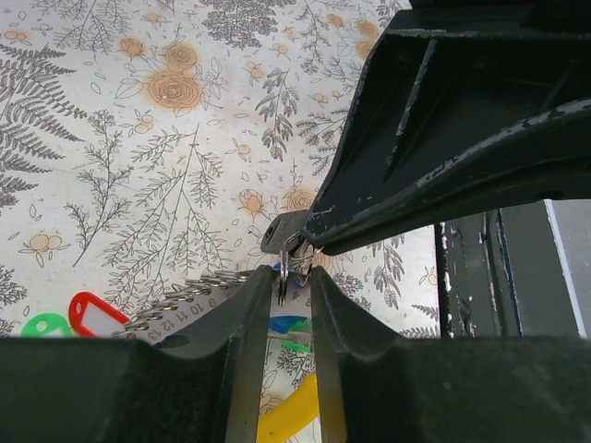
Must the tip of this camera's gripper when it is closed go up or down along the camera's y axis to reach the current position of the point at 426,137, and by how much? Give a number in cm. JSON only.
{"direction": "up", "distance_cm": 4.7}

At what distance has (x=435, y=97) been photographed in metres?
0.117

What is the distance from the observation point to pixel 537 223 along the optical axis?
1.078 ft

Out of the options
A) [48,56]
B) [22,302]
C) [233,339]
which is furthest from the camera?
[48,56]

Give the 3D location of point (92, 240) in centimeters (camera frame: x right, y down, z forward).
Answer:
(-12.5, 0.9, 21.8)

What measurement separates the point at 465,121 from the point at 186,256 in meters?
0.180

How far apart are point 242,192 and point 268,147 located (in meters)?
0.049

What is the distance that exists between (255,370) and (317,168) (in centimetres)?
22.0

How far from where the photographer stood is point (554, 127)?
0.270ft

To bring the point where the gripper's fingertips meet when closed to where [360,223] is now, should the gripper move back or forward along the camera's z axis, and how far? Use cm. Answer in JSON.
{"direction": "back", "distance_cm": 2.7}

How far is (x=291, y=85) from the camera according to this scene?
12.91 inches

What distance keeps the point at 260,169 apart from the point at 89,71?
0.152m

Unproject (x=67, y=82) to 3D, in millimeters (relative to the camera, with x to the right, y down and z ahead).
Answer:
(-171, -107, 263)

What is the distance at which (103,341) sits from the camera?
0.034 m

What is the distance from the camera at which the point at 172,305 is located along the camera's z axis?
0.199 m

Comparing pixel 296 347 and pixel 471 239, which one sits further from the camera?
pixel 471 239

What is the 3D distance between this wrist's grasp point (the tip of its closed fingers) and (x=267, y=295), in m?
0.027

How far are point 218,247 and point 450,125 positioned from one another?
16.8 centimetres

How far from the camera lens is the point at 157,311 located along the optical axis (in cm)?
20.1

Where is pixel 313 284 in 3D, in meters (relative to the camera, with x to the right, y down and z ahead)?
(0.005, 0.020, 0.125)

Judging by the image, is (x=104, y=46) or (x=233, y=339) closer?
(x=233, y=339)

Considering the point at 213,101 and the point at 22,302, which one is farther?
the point at 213,101

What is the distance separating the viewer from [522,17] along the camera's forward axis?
0.300ft

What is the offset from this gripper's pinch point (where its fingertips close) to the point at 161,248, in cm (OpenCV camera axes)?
(-8.3, -0.4, 7.9)

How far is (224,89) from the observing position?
303 mm

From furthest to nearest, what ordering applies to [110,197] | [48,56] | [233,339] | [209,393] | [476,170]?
[48,56]
[110,197]
[476,170]
[233,339]
[209,393]

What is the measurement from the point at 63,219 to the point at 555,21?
9.83 inches
